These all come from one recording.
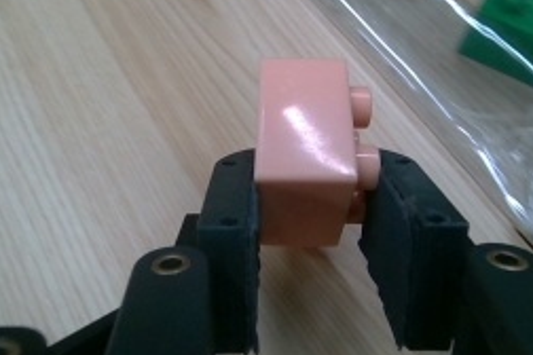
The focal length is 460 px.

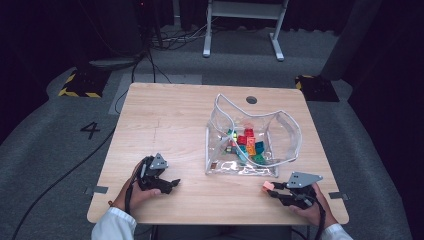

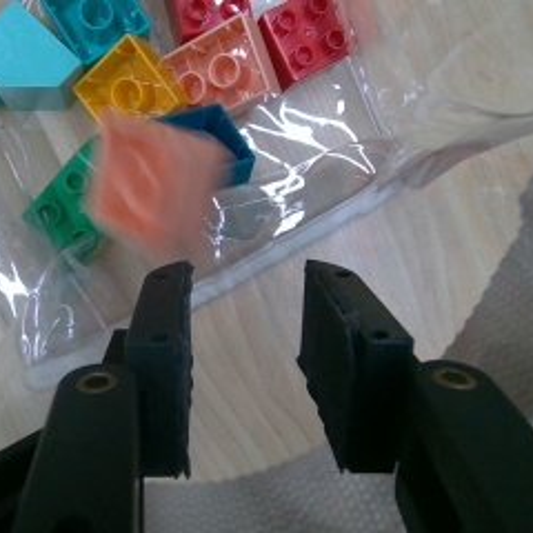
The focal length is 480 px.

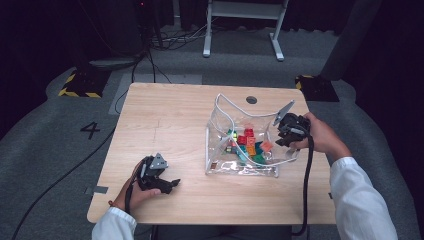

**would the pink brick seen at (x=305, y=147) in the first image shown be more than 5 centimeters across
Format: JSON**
{"answer": false}

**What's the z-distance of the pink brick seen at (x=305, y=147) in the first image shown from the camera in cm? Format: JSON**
{"answer_cm": 8.5}

